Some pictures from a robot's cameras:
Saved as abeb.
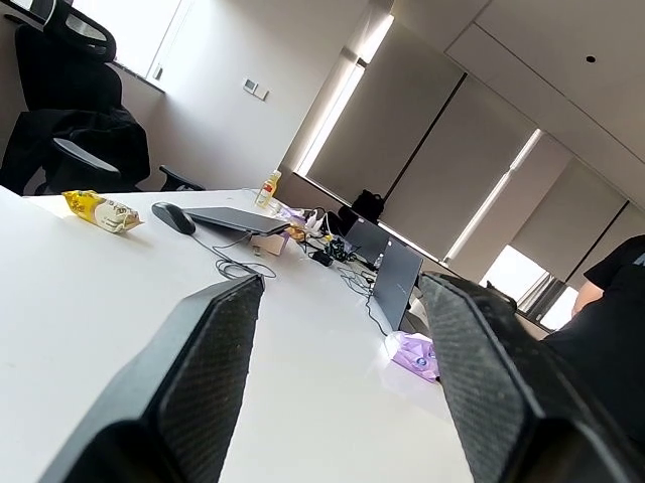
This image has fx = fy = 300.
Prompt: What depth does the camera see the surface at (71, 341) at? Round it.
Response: ~11 inches

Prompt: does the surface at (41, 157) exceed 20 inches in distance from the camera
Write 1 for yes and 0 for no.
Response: 1

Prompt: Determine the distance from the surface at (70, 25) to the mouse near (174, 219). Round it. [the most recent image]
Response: ~47 inches

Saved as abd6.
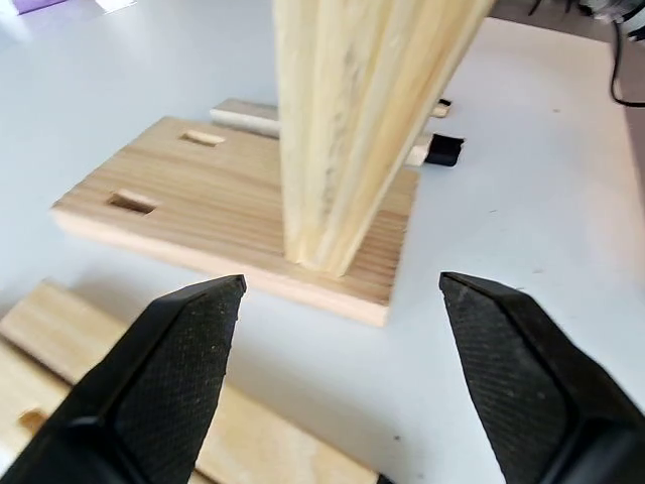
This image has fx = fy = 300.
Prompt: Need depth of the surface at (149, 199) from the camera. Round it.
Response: ~8 inches

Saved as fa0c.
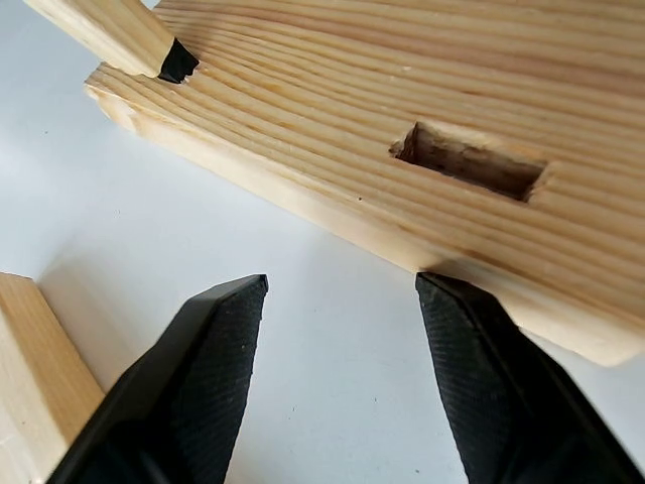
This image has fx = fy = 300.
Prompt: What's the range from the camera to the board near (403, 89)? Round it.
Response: ~4 inches

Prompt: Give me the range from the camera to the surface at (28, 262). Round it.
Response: ~6 inches

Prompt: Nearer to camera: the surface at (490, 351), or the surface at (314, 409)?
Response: the surface at (490, 351)

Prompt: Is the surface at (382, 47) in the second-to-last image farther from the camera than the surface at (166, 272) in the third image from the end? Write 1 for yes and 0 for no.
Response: 0

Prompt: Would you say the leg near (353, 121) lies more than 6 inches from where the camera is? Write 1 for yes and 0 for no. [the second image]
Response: 0

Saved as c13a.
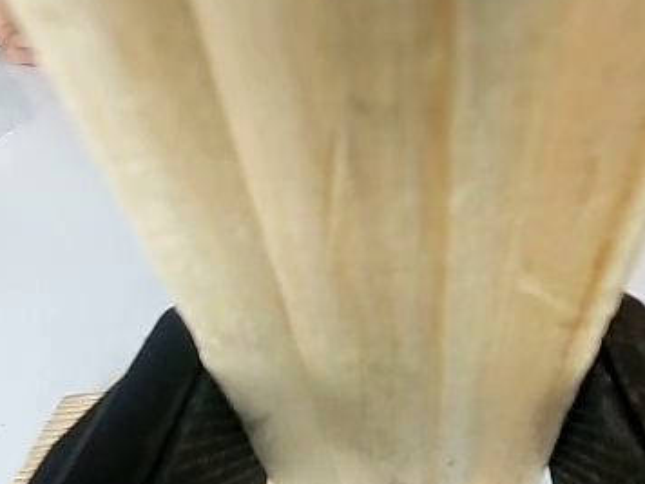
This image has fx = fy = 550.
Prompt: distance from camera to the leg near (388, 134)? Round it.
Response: ~2 inches

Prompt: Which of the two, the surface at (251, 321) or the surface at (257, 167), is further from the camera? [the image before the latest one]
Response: the surface at (257, 167)

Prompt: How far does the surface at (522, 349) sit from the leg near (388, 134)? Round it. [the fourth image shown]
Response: ~1 inch

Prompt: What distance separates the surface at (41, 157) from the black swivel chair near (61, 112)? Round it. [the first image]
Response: ~7 inches

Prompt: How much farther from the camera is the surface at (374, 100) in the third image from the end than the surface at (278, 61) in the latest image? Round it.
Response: 2 inches

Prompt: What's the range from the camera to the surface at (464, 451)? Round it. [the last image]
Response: ~3 inches

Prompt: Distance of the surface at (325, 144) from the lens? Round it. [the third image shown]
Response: ~4 inches

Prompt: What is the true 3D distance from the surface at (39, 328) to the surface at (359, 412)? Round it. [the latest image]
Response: ~15 inches

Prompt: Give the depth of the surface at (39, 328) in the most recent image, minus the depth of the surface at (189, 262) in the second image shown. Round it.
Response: 8 inches

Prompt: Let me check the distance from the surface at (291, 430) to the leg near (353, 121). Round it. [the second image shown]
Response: ~5 inches

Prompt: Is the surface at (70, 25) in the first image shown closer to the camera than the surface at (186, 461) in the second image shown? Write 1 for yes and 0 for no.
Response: 0

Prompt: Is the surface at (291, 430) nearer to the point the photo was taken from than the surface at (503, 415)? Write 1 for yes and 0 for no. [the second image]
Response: 0

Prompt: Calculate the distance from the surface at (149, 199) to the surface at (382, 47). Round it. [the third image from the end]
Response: ~7 inches

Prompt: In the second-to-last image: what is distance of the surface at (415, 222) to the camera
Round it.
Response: ~3 inches

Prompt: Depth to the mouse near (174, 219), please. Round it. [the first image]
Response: ~26 inches

